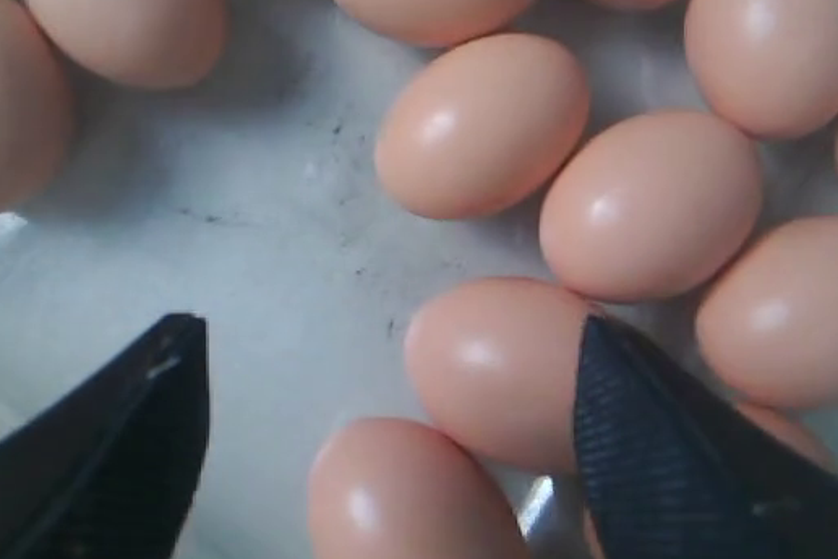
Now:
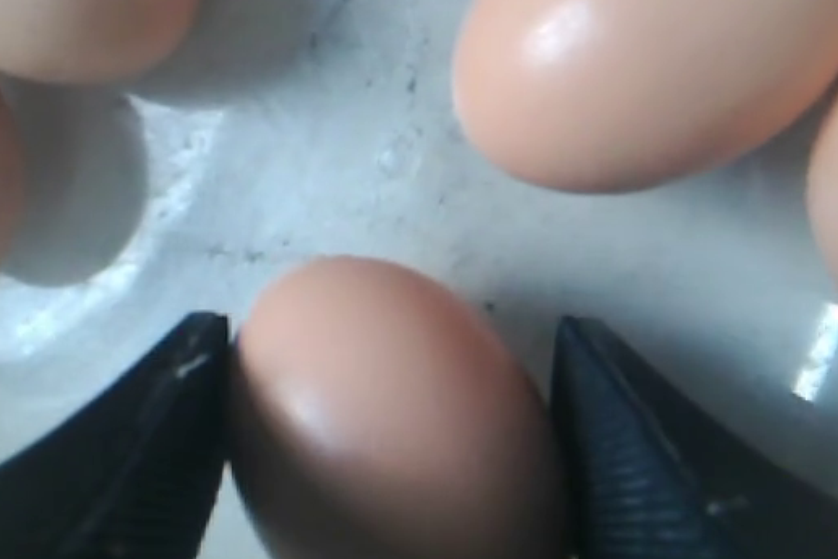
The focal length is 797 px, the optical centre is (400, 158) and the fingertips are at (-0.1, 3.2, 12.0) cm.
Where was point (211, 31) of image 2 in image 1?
[217, 70]
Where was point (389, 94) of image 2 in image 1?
[321, 132]
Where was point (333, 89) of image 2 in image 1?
[286, 122]
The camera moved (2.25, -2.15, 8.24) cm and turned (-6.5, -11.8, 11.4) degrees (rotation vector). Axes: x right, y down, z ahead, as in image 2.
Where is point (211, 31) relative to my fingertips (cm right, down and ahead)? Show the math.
Match in image 1: (217, 70)
Lens distortion: small
Without the rotation = (217, 70) rotated by (6.5, 11.8, -11.4) degrees = (359, 3)
Shift in x = 359 - 211 = 148 px
Pixels from centre = 359 - 400 = -41 px
Depth = (focal length * move right - pixels from centre * move ahead) / shift = (797 * 2.25 - (-41) * 8.24) / 148 = (1793.25 - (-337.84)) / 148 = 2131.09 / 148 = 14.4 cm
Right of the camera = (x - centre x) * depth / focal length = (211 - 400) * 14.4 / 797 = -3.4 cm
Down from the camera = (y - centre y) * depth / focal length = (31 - 158) * 14.4 / 797 = -2.3 cm
Offset = (right, down, depth) - fingertips = (-3.4, -2.3, 14.4) - (-0.1, 3.2, 12.0) = (-3.3, -5.5, 2.4) cm
Between the fingers? no
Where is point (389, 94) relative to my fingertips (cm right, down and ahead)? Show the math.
Match in image 1: (321, 132)
Lens distortion: small
Without the rotation = (321, 132) rotated by (6.5, 11.8, -11.4) degrees = (472, 41)
Shift in x = 472 - 389 = 83 px
Pixels from centre = 472 - 400 = 72 px
Depth = (focal length * move right - pixels from centre * move ahead) / shift = (797 * 2.25 - 72 * 8.24) / 83 = (1793.25 - 593.28) / 83 = 1199.97 / 83 = 14.5 cm
Right of the camera = (x - centre x) * depth / focal length = (389 - 400) * 14.5 / 797 = -0.2 cm
Down from the camera = (y - centre y) * depth / focal length = (94 - 158) * 14.5 / 797 = -1.2 cm
Offset = (right, down, depth) - fingertips = (-0.2, -1.2, 14.5) - (-0.1, 3.2, 12.0) = (-0.1, -4.4, 2.5) cm
Between the fingers? no
